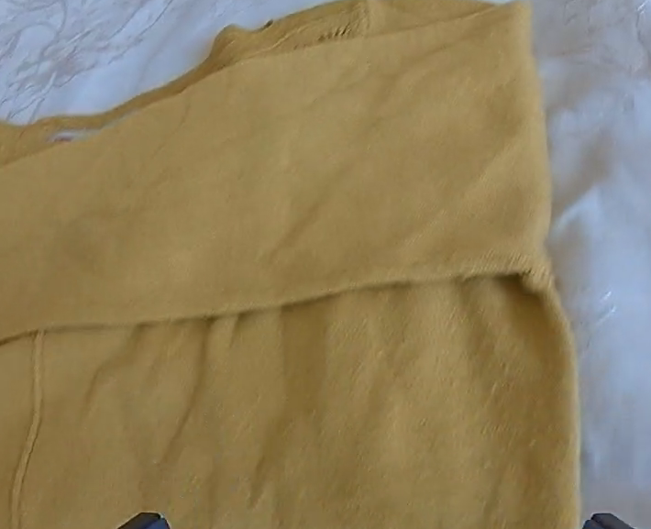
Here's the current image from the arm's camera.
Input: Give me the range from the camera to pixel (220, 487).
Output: 207 millimeters.
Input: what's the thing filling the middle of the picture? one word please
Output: sweater
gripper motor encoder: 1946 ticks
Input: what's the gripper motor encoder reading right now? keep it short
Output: 1946 ticks
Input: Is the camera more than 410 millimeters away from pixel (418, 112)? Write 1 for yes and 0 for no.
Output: 0
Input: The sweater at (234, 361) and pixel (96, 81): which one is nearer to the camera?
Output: The sweater at (234, 361).
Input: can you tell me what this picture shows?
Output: a mustard yellow sweater lies on a pale, shiny patterned fabric, with the dark tips of a gripper just peeking in at the bottom edge.
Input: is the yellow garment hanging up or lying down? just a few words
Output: lying down, partly folded over
